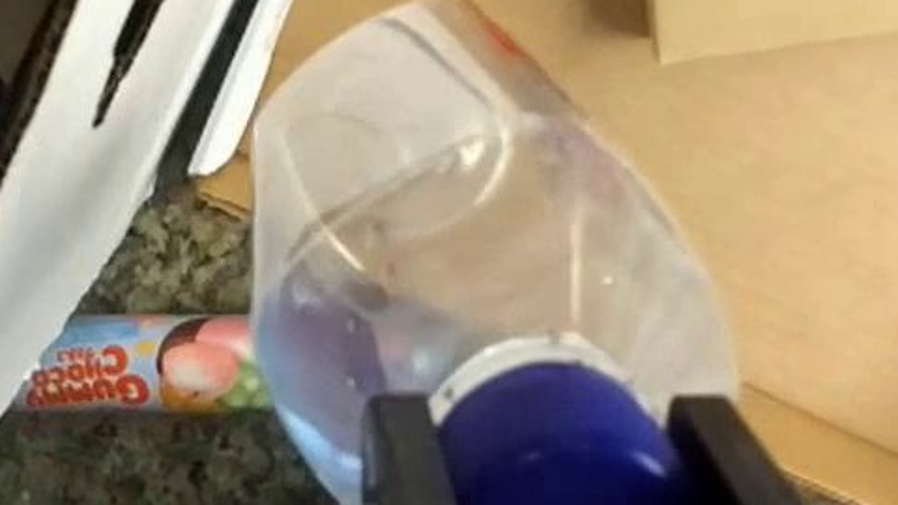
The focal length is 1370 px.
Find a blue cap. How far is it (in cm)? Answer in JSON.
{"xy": [567, 474], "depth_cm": 14.5}
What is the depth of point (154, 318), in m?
0.478
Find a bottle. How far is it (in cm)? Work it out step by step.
Position in the image: (483, 277)
Opposite edges: (324, 482), (646, 185)
Apparent size = sqrt((646 - 324)^2 + (482 - 185)^2) = 438 px
True size: about 6.1 cm
Distance from the camera = focal length * true size / apparent size = 1370 * 6.1 / 438 = 19.1 cm
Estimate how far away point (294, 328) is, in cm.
19.3
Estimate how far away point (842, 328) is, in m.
0.471
